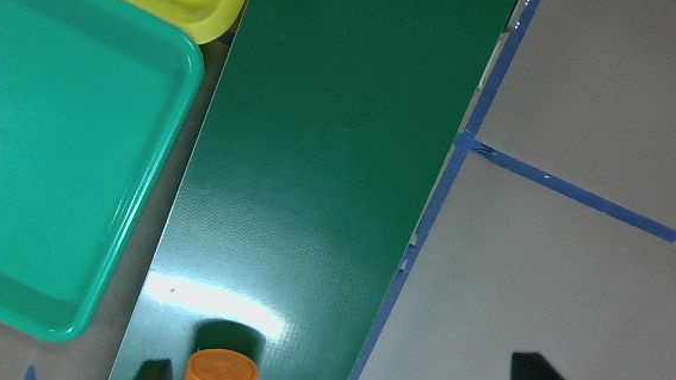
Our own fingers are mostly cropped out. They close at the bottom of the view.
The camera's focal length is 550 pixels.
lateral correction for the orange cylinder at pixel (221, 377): left
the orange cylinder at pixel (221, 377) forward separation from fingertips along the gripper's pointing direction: 0.18 m
